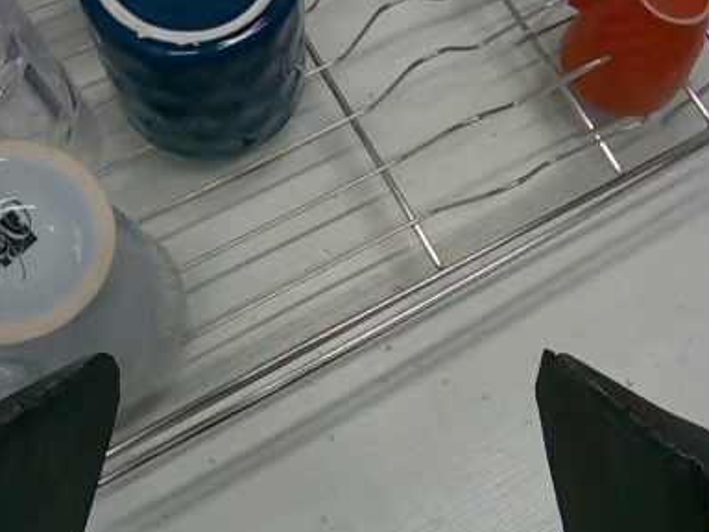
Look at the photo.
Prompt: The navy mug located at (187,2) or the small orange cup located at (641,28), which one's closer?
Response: The navy mug

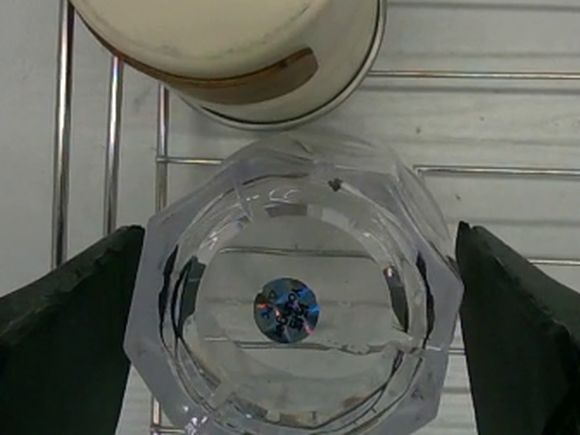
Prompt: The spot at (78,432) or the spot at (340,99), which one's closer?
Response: The spot at (78,432)

